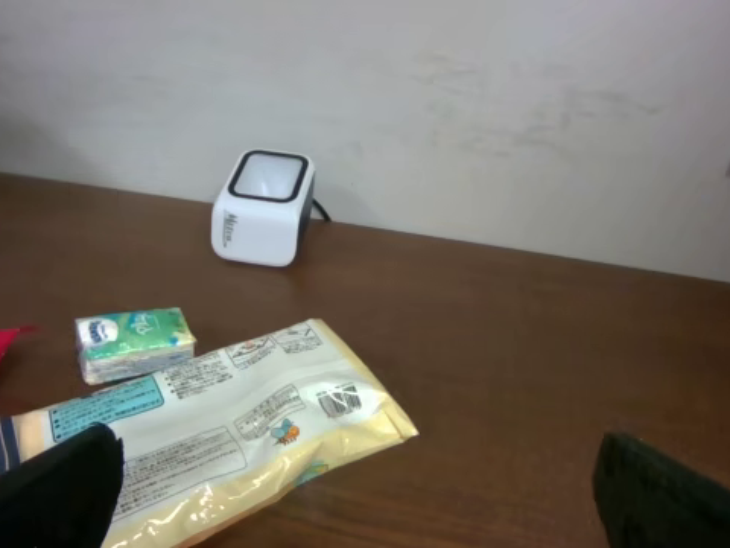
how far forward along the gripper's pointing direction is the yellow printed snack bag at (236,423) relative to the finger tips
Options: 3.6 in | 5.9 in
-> 5.9 in
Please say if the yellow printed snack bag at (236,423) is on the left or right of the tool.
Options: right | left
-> left
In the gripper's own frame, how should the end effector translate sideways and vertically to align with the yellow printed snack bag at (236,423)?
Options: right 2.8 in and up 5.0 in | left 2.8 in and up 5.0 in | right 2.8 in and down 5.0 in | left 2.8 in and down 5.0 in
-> left 2.8 in and down 5.0 in
